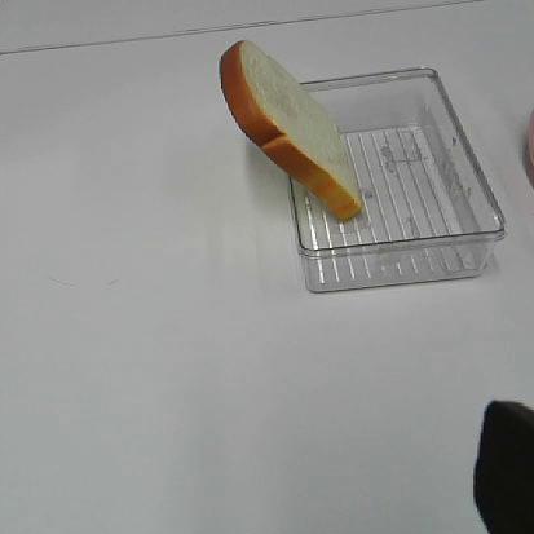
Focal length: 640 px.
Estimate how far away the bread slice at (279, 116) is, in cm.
46.5
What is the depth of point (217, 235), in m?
0.493
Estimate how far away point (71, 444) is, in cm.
39.1
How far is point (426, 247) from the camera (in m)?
0.410
